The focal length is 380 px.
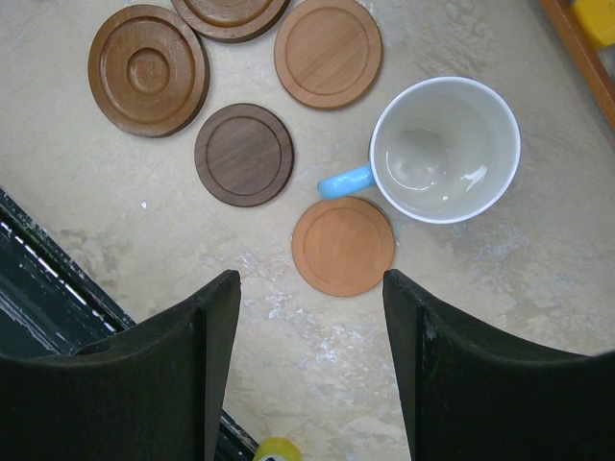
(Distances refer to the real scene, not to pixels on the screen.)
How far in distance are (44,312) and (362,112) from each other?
37.3 centimetres

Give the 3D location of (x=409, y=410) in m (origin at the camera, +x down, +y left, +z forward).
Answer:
(0.050, -0.027, 0.107)

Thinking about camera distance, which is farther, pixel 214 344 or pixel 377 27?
pixel 377 27

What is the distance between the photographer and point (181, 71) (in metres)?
0.324

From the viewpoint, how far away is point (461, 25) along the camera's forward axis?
0.985 feet

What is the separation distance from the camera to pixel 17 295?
1.258 feet

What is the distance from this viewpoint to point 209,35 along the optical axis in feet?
1.036

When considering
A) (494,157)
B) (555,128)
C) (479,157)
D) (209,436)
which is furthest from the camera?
(555,128)

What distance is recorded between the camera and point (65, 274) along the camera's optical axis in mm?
376

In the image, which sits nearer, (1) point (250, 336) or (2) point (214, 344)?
(2) point (214, 344)

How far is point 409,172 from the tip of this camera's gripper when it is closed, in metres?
0.192

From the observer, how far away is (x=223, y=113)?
32.8 cm

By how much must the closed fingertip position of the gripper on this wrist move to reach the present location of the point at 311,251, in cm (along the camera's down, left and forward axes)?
(-0.2, 0.1, 18.9)

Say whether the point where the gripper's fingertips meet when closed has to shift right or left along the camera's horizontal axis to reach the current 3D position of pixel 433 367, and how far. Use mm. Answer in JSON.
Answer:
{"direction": "right", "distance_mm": 28}

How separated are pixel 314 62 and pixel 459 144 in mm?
136

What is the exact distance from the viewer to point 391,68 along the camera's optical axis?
1.022 ft

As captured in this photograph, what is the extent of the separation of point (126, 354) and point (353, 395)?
33.0 centimetres

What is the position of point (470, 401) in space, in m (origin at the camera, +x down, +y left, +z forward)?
(0.029, -0.027, 0.066)

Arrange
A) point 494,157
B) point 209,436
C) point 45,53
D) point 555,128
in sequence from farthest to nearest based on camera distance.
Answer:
point 45,53
point 555,128
point 494,157
point 209,436

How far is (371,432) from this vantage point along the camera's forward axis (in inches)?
14.34

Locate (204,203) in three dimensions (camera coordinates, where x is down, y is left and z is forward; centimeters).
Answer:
(-3.0, 10.1, 34.9)

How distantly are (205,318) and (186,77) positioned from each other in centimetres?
28.7

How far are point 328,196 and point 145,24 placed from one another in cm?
23.7

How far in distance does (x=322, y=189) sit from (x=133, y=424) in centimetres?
18.5

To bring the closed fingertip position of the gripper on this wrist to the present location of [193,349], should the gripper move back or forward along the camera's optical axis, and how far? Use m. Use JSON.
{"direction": "back", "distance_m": 0.058}

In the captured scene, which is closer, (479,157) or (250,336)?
(479,157)

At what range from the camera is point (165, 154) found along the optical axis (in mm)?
346
